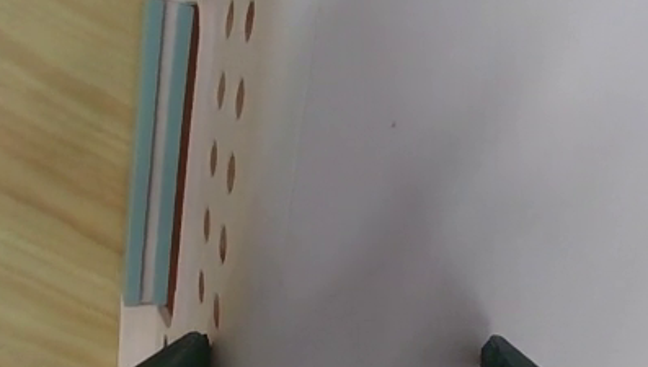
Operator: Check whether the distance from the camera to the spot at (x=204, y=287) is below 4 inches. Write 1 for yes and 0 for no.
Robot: 0
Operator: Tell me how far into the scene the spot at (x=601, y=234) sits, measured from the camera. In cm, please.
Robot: 14.2 centimetres.
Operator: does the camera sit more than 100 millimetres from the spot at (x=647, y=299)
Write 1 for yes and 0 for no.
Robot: 1
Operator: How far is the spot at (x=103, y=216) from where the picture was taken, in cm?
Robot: 19.6 centimetres.
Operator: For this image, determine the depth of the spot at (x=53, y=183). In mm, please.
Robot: 191 millimetres.
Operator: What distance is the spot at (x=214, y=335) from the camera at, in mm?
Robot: 135 millimetres.
